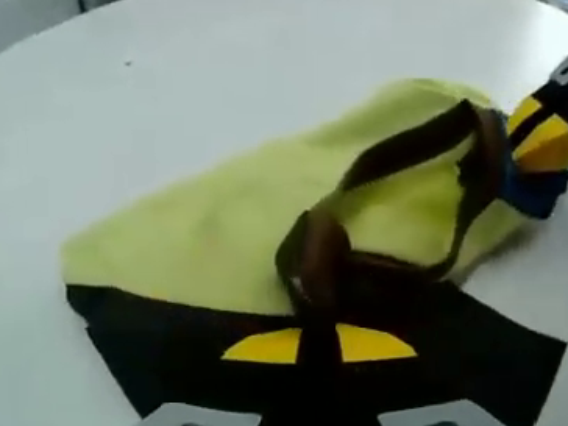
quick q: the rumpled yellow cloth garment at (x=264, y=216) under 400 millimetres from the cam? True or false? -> True
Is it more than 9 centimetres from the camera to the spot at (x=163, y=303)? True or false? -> True
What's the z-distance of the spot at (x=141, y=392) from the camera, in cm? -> 12.4 centimetres
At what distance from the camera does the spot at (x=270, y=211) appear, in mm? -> 192 millimetres
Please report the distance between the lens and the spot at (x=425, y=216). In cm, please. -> 18.1 centimetres
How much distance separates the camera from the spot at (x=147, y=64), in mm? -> 363 millimetres
